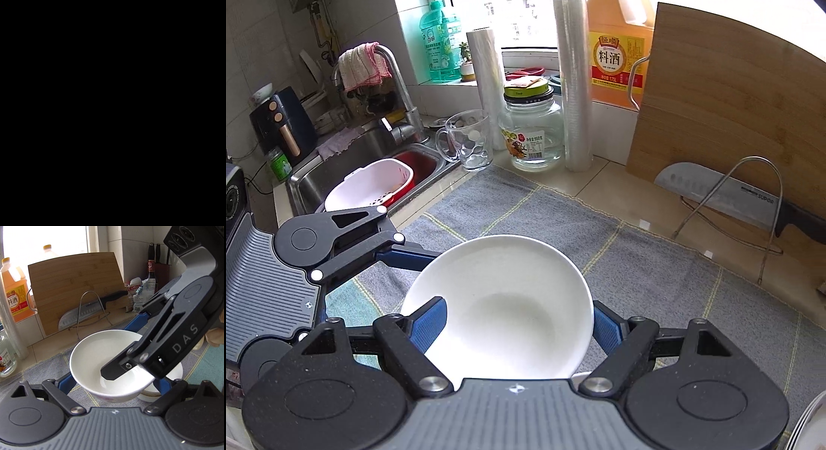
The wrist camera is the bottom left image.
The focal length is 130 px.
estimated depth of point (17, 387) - 0.073 m
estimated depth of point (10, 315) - 0.298 m
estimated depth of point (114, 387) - 0.147 m
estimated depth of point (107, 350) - 0.188 m
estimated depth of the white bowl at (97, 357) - 0.180 m
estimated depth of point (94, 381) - 0.152 m
